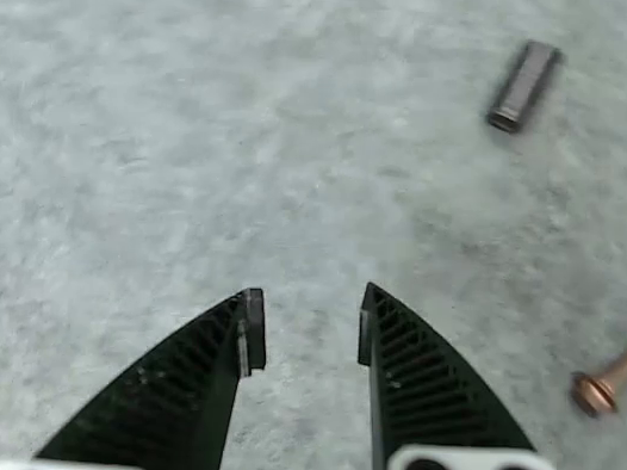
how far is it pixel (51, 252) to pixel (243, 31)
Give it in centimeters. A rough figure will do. It's about 12cm.
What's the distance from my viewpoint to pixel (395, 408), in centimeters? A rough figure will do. Approximately 9cm.
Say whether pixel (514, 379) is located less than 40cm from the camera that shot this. Yes.
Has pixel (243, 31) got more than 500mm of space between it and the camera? No.
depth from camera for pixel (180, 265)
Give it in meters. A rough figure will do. About 0.22m.
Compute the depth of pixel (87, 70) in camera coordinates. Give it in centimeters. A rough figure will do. Its depth is about 21cm.
